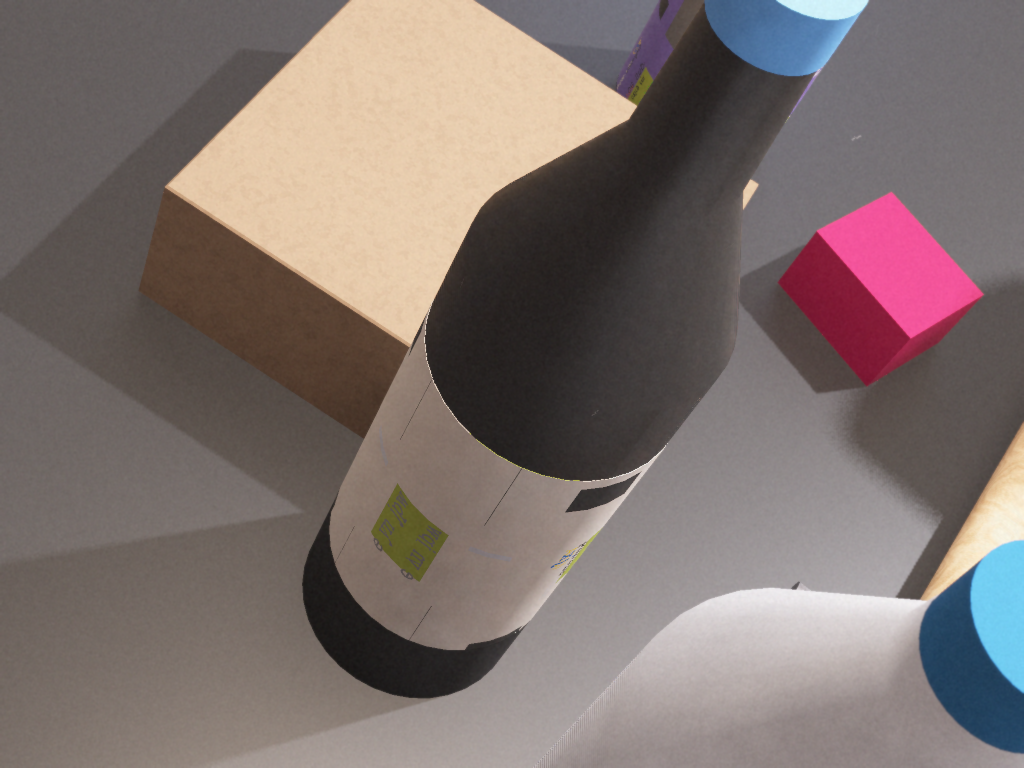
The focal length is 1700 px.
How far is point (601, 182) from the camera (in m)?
0.40
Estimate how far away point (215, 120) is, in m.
0.67
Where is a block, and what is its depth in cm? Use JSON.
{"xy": [878, 288], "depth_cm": 69.0}
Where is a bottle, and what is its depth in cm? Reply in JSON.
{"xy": [558, 360], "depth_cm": 41.4}
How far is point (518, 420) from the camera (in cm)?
43.2
